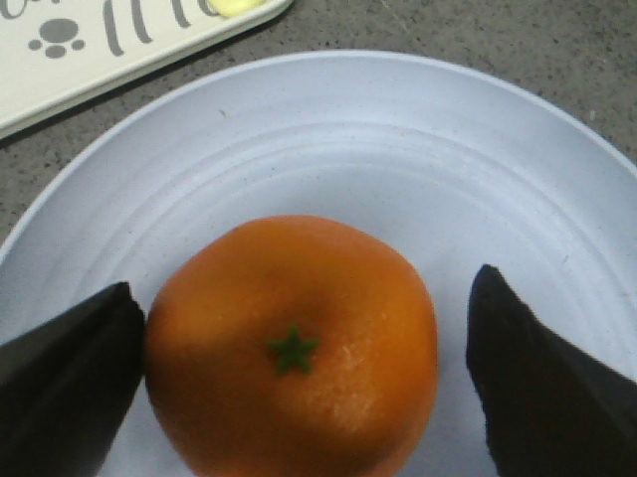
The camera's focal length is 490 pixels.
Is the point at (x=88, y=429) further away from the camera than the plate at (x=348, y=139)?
no
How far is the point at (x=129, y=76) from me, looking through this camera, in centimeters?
around 18.4 cm
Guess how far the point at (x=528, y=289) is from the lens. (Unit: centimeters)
around 17.0 cm
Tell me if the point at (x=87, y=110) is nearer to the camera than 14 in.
yes
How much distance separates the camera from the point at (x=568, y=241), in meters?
around 0.172 m
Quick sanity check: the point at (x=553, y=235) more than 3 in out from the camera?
yes
